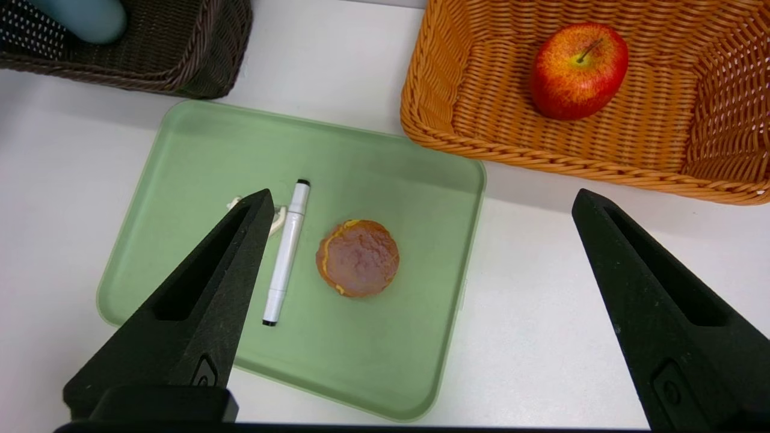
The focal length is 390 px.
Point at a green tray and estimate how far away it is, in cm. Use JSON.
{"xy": [354, 349], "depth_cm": 38.1}
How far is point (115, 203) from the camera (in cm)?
46.3
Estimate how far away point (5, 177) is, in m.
0.49
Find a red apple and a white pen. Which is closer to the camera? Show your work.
Red apple: pixel (581, 59), depth ≈ 32.9 cm
White pen: pixel (295, 214), depth ≈ 40.9 cm
Compare the depths: 32.9 < 40.9
Closer: red apple
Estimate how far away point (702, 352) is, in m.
0.07
